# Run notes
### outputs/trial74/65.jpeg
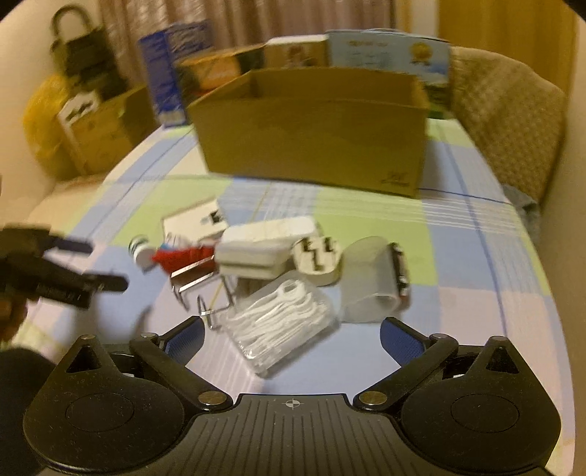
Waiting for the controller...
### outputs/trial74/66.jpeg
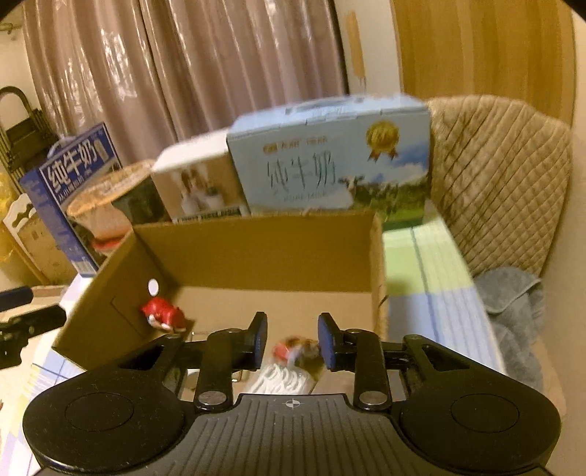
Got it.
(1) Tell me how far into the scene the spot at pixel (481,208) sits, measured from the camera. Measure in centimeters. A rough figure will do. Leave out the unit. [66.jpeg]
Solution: 46
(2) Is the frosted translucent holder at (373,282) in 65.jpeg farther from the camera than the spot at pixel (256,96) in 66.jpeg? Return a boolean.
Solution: false
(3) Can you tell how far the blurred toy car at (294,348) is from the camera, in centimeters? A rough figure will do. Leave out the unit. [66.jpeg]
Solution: 29
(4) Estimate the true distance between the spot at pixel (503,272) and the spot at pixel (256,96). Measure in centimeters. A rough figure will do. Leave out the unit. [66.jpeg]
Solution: 121
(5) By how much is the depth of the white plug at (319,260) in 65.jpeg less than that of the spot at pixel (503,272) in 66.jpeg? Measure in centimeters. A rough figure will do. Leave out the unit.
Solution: 25
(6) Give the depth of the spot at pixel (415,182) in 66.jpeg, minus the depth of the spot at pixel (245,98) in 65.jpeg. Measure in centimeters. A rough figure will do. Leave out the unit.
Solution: -11
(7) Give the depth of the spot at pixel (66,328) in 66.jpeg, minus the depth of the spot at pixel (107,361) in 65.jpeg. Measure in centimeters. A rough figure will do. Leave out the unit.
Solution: 17
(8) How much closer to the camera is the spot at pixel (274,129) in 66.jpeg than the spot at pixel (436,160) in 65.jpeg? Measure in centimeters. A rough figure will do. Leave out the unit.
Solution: 9
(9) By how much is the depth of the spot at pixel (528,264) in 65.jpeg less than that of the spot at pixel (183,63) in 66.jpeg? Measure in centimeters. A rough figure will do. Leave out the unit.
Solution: 76
